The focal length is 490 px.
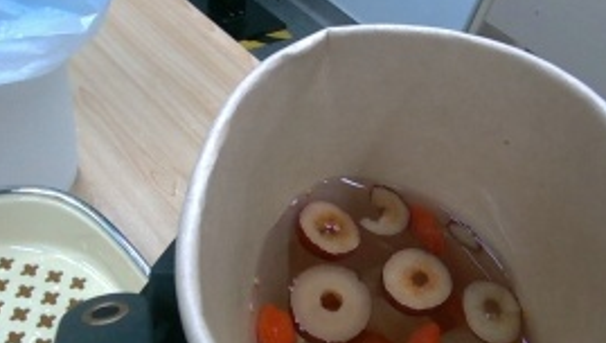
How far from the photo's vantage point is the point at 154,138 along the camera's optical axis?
454mm

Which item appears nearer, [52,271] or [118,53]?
[52,271]

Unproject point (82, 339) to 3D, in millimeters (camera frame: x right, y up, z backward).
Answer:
(-28, -22, -65)

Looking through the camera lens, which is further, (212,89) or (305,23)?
(305,23)

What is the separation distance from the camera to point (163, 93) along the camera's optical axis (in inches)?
19.66

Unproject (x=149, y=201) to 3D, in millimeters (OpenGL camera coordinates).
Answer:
(-120, -25, -405)

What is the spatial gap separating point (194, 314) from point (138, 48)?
52.2 cm

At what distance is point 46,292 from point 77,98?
0.28m

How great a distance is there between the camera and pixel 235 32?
1.66m

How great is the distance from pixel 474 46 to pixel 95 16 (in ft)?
0.71

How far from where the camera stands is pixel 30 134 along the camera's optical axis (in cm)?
31.7

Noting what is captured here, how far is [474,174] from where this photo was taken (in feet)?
0.38

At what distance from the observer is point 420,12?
1552 millimetres

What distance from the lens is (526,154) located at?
99 millimetres

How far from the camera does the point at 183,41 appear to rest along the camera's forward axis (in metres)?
0.56

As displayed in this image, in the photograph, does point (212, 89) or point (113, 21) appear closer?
point (212, 89)

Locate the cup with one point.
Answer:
(444, 253)

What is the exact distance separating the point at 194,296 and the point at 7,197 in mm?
205
